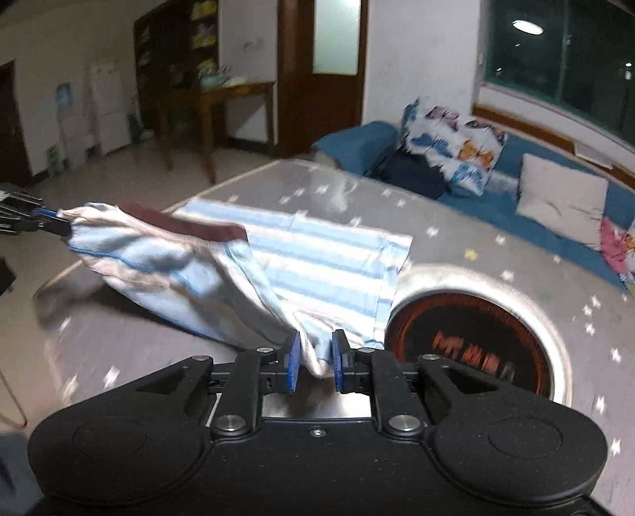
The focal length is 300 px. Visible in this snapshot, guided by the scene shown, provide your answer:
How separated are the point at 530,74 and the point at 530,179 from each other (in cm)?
119.2

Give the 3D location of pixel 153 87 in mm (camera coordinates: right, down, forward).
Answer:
(-2494, -2670, 3414)

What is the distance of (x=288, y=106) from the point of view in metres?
2.400

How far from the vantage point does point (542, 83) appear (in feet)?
5.027

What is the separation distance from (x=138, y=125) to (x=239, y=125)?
7.426 feet

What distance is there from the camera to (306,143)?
2686 millimetres

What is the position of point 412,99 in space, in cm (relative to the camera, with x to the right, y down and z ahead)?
(64.3, -111.9, 172.9)

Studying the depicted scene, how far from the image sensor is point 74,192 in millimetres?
2379

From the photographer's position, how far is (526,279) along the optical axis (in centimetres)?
40.4

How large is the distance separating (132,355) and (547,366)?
1.639 ft

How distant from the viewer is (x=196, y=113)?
3.095 metres

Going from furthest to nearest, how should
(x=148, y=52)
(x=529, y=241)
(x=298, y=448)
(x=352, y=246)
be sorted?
(x=148, y=52) → (x=529, y=241) → (x=352, y=246) → (x=298, y=448)

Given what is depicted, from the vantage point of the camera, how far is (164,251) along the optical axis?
23.9cm

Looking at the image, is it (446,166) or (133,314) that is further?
(446,166)

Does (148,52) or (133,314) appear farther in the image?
(148,52)

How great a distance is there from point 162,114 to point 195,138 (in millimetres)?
1181

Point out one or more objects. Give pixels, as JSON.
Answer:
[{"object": "round burner", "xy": [476, 337]}]

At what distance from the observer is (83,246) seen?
23.8cm
